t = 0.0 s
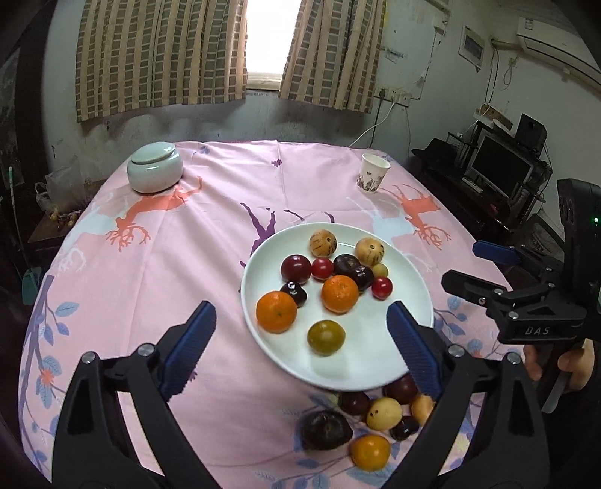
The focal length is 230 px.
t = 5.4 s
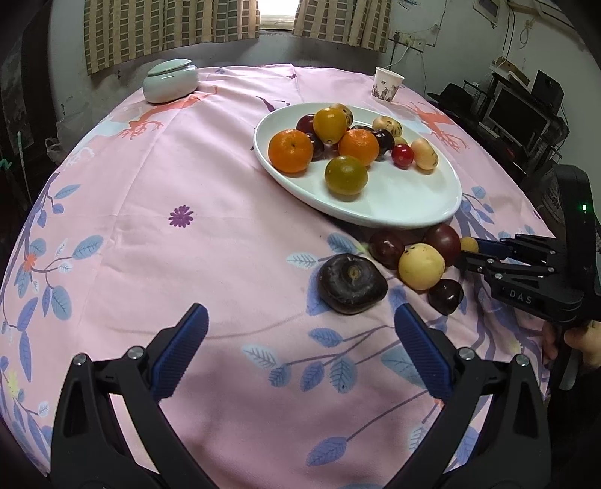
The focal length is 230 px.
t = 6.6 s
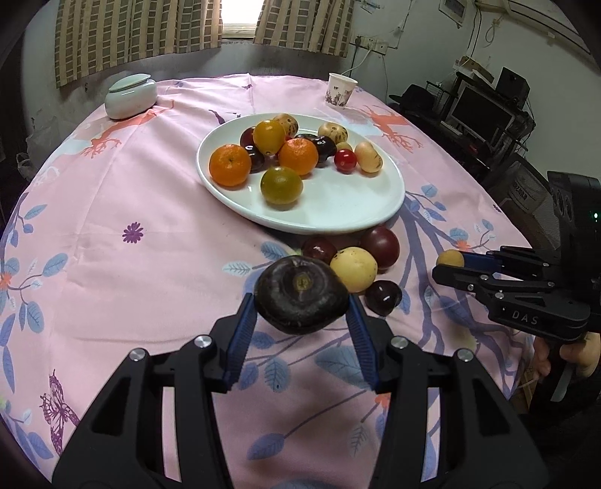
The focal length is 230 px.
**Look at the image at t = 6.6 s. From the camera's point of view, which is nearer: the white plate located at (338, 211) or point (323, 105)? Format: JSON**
{"estimate": "white plate located at (338, 211)"}

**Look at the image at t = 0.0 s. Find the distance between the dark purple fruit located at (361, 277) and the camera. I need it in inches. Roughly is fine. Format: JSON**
{"estimate_in": 11}

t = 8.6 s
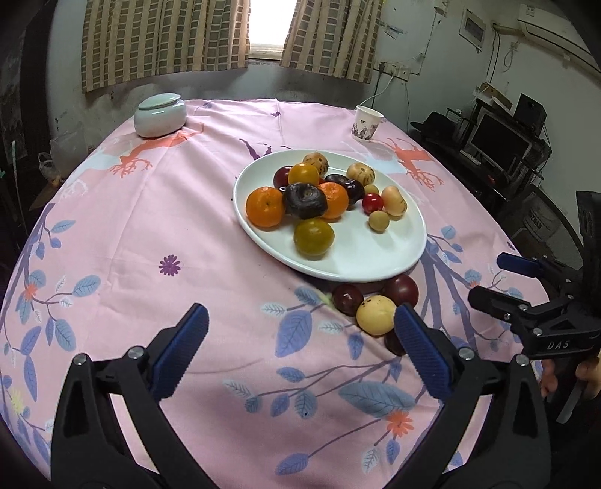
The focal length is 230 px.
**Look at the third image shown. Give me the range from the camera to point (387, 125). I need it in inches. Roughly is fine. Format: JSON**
{"estimate_in": 18}

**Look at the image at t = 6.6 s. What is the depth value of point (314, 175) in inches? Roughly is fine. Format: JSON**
{"estimate_in": 11}

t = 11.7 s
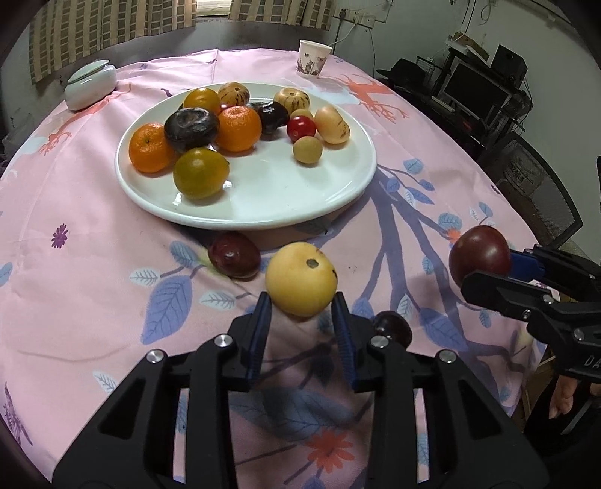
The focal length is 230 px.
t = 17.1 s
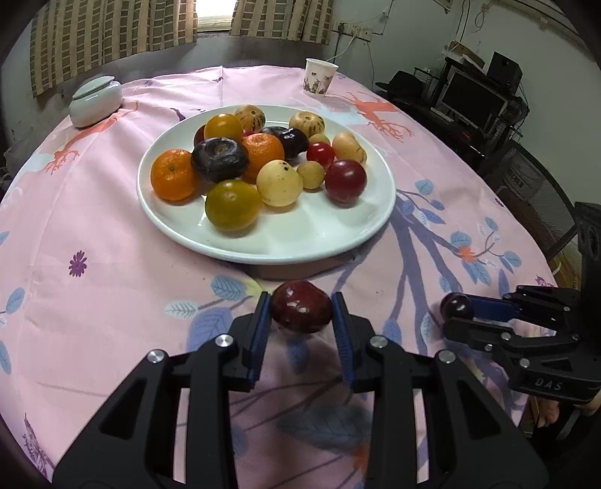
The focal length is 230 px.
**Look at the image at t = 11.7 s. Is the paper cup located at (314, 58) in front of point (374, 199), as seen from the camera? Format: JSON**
{"estimate": false}

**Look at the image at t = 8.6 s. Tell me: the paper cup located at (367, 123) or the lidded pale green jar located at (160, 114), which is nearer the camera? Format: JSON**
{"estimate": "lidded pale green jar"}

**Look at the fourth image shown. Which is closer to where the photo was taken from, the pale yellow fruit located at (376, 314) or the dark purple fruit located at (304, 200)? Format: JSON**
{"estimate": "pale yellow fruit"}

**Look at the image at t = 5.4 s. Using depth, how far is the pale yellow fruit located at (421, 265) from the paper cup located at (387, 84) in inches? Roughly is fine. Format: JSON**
{"estimate_in": 19}

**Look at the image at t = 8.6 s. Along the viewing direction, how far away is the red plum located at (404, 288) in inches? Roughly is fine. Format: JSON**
{"estimate_in": 8}

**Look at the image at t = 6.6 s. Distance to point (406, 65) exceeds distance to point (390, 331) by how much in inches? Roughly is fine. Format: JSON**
{"estimate_in": 38}

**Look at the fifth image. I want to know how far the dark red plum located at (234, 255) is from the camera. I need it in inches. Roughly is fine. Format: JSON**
{"estimate_in": 5}

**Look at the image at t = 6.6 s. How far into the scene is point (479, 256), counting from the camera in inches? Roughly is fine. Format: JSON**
{"estimate_in": 6}

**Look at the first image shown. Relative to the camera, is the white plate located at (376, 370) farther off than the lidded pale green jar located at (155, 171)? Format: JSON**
{"estimate": false}

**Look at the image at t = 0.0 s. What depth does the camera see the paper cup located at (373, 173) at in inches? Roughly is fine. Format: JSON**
{"estimate_in": 20}

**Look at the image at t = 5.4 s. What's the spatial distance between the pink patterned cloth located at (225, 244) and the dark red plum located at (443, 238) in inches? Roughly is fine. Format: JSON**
{"estimate_in": 7}

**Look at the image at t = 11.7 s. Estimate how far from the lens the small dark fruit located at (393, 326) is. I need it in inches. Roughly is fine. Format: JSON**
{"estimate_in": 5}

